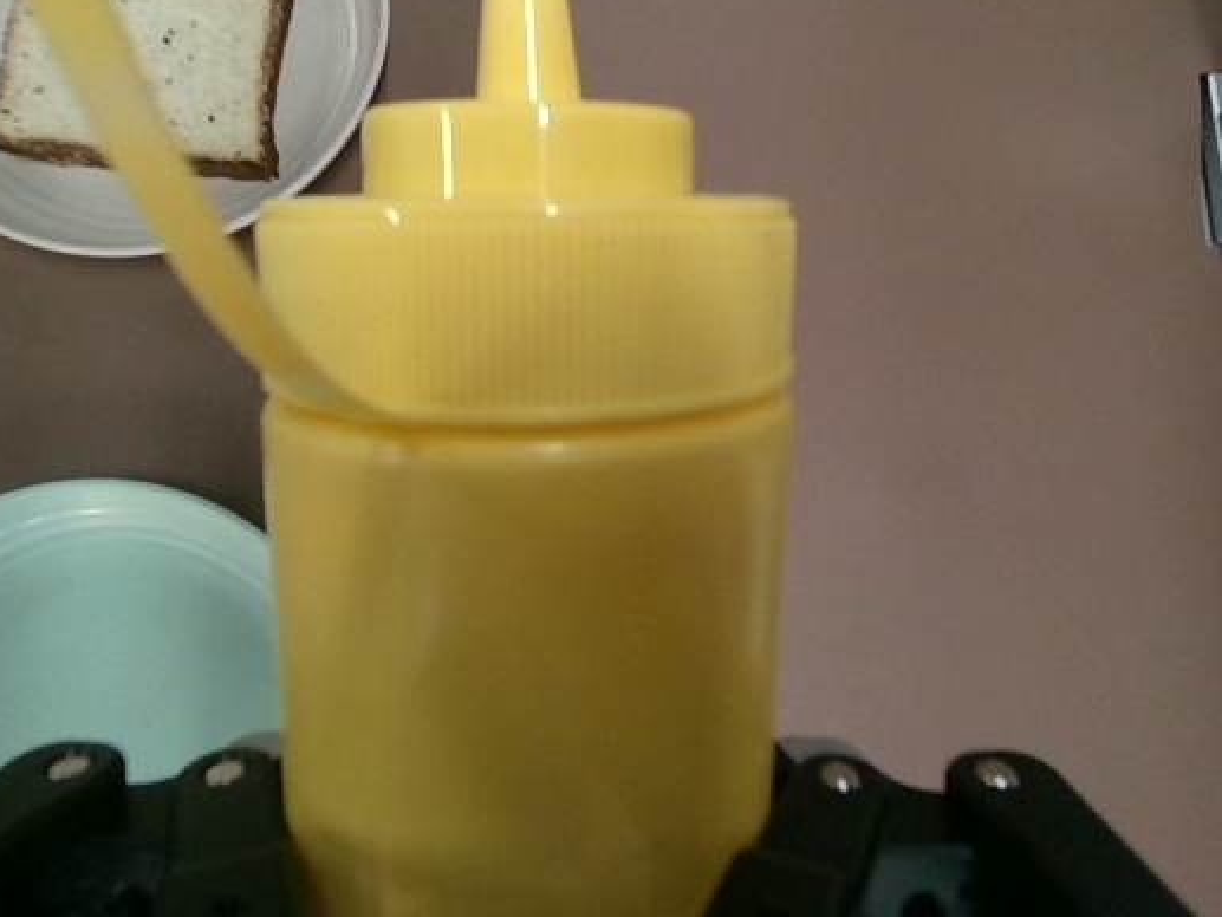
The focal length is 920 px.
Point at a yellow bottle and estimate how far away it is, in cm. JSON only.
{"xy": [533, 563], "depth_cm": 8.2}
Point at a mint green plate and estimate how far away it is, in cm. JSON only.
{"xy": [95, 610], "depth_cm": 33.0}
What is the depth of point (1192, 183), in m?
0.411
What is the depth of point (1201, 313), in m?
0.400
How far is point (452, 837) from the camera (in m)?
0.086
